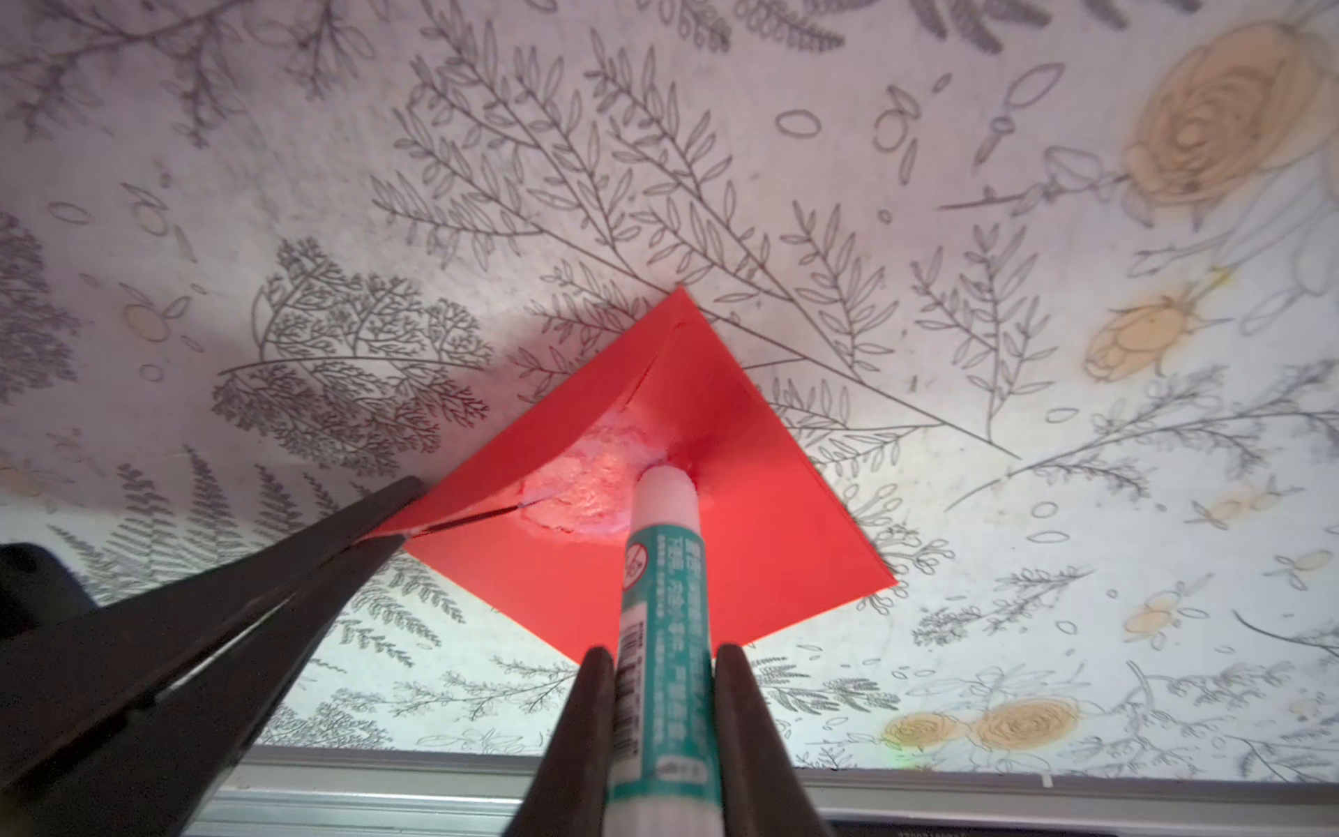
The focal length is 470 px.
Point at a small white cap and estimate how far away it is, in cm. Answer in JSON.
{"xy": [662, 495], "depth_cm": 10.4}
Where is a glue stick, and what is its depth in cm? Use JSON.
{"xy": [667, 765], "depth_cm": 6.7}
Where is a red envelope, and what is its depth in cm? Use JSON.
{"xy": [792, 562], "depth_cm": 14.5}
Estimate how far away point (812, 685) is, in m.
0.187
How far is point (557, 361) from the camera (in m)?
0.116
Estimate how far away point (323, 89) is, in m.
0.089
